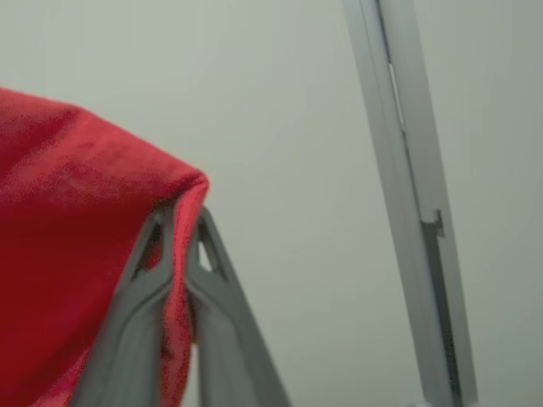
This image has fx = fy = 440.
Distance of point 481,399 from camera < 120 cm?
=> yes
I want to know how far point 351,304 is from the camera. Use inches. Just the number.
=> 24.2
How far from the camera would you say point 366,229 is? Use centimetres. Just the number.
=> 56.5
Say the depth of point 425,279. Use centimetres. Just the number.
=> 58.4
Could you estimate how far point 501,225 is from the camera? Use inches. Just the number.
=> 21.6
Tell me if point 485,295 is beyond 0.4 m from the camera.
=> yes
